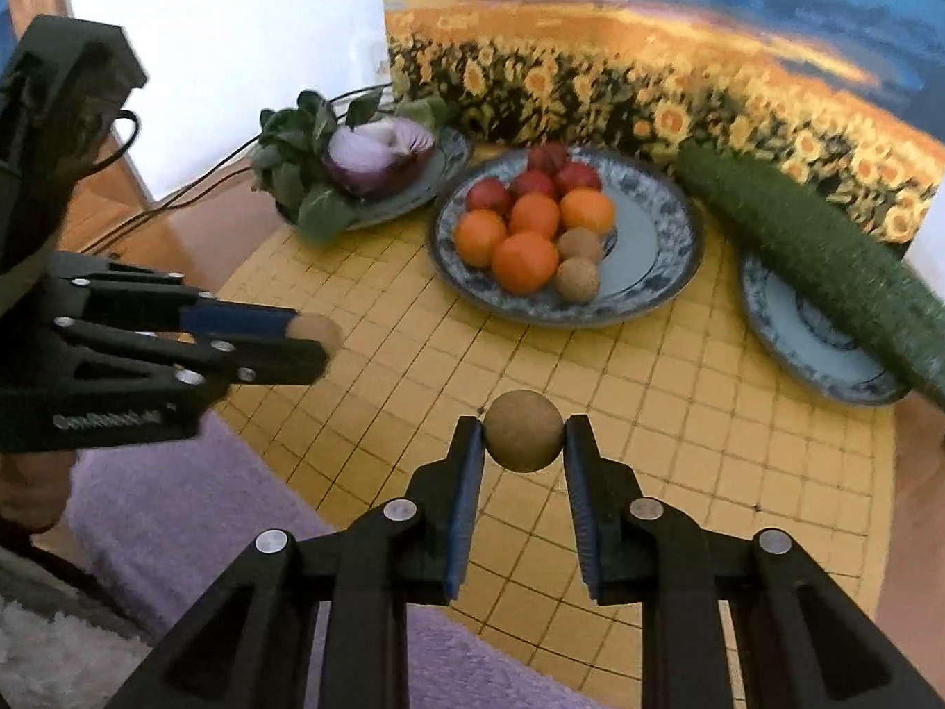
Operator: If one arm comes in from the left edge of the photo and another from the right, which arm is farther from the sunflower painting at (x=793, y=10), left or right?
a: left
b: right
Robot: a
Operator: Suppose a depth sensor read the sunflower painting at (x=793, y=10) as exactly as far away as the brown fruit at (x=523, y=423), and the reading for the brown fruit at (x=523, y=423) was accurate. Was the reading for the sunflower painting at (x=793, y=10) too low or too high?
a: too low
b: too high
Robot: a
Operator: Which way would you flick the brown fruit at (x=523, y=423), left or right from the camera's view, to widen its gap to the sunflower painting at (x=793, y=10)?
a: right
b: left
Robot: b
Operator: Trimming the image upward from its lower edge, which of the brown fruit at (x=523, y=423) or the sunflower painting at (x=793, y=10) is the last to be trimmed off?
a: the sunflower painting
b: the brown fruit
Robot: a
